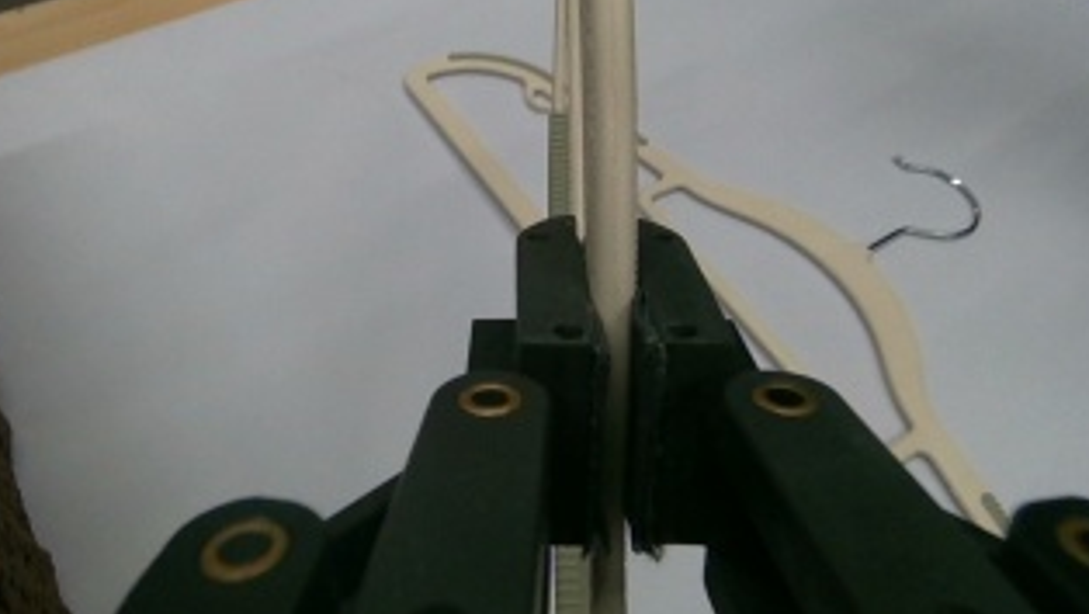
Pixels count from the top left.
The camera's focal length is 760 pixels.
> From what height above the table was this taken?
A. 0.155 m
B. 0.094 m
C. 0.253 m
C.
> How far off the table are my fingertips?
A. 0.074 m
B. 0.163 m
B.
